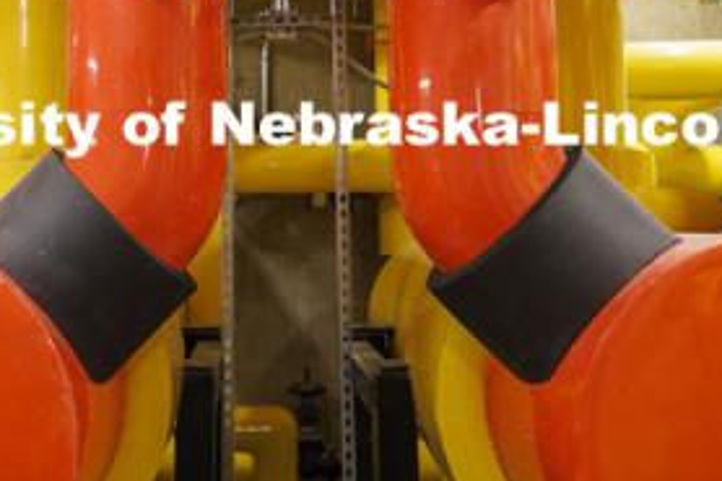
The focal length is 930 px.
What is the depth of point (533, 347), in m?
1.461
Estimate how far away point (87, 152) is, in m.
1.597
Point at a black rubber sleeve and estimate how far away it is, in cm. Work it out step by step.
Pixel: (554, 269)
Opposite edges: (479, 339), (632, 198)
Apparent span = sqrt((632 - 479)**2 + (339 - 198)**2) = 208 px
Actual span ~ 32.8 cm
Depth = focal length * actual span / apparent span = 930 * 32.8 / 208 = 146.7 cm
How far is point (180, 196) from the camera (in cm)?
161.7
